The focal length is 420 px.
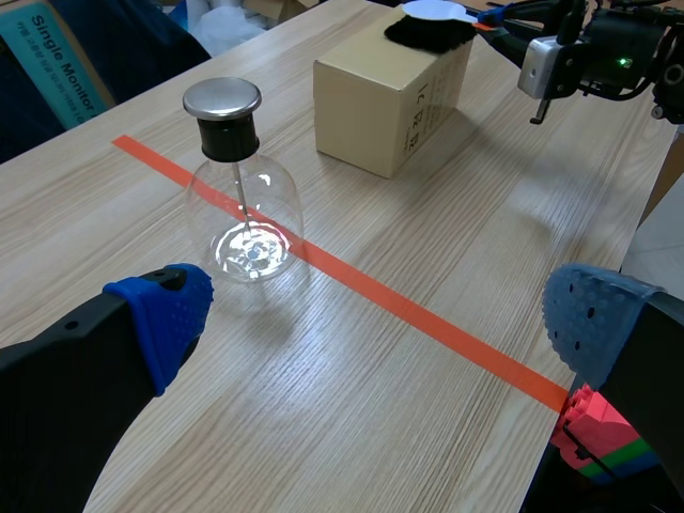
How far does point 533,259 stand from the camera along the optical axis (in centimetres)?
38.1

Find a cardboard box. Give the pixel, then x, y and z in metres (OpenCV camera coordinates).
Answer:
(384, 100), at (0.035, -0.152, 0.386)

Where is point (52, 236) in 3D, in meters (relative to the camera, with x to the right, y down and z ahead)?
(-0.275, -0.027, 0.391)

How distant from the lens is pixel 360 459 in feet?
0.900

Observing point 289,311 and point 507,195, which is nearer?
point 289,311

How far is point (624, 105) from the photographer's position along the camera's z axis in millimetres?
543

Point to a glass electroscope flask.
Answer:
(243, 192)

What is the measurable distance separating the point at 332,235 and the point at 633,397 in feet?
1.067

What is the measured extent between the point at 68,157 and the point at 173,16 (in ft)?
6.509

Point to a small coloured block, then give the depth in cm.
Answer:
(599,434), 26.1 cm

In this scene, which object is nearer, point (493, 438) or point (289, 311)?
point (493, 438)

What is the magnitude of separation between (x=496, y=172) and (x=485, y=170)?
1.2cm

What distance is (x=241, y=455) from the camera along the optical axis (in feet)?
0.903

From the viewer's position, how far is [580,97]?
21.78 inches

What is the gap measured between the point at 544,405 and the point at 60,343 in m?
0.309

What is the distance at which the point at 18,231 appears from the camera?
1.297ft

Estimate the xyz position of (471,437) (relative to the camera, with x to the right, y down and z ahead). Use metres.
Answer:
(0.085, 0.117, 0.283)

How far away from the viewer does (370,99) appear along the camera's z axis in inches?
15.49

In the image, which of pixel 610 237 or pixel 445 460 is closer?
pixel 445 460

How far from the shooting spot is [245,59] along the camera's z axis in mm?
610

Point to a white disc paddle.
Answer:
(434, 10)
